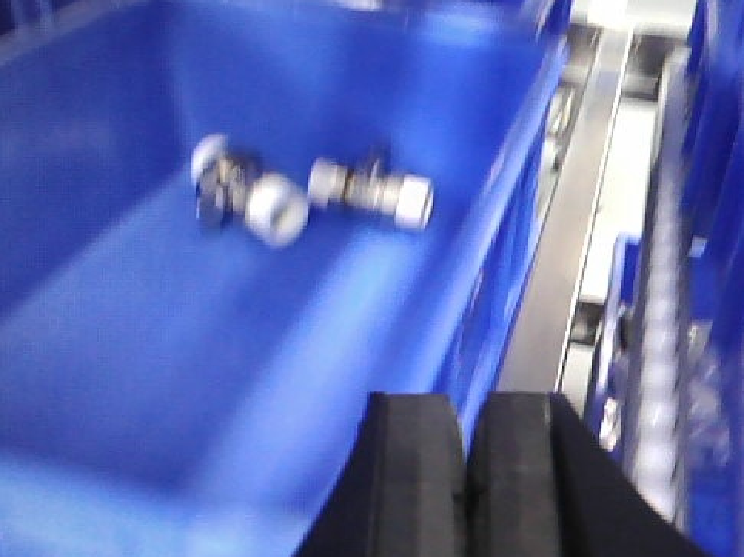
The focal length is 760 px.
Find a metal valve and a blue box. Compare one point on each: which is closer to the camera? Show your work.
Metal valve: at (236, 190), depth ≈ 56.5 cm
Blue box: at (174, 374), depth ≈ 46.7 cm
Compare the depths: 46.7 < 56.5
Closer: blue box
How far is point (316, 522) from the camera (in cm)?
8.8
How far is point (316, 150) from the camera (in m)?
0.62
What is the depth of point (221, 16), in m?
0.59
